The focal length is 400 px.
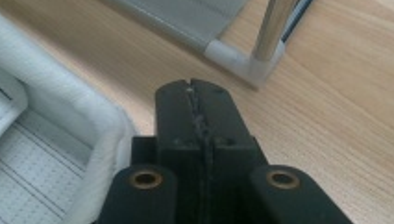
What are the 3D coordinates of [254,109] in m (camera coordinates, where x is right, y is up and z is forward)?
(0.029, 0.001, 0.216)

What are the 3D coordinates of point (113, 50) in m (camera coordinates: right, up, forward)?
(-0.048, 0.035, 0.227)

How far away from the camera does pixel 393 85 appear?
223 millimetres

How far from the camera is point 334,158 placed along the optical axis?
208 millimetres

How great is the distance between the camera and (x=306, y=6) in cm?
23.8

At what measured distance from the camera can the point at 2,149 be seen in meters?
0.19

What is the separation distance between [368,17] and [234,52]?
0.276 feet

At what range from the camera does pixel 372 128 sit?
0.21 meters

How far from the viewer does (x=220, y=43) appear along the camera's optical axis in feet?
0.72

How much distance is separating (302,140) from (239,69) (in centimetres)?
4.8

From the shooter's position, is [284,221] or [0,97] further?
[0,97]

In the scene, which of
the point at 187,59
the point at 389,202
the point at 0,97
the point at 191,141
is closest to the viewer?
the point at 191,141

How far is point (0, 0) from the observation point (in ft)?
0.78

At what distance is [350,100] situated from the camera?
0.22 meters

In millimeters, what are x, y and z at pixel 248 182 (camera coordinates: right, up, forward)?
(9, -13, 75)

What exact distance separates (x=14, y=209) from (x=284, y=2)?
0.499 ft

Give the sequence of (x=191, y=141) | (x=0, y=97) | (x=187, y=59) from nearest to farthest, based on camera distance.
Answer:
1. (x=191, y=141)
2. (x=0, y=97)
3. (x=187, y=59)

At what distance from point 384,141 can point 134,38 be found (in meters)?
0.14

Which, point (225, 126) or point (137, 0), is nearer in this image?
point (225, 126)

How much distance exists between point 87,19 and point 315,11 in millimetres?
134

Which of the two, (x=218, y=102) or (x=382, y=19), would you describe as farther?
(x=382, y=19)

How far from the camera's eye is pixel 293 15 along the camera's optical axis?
23.5cm
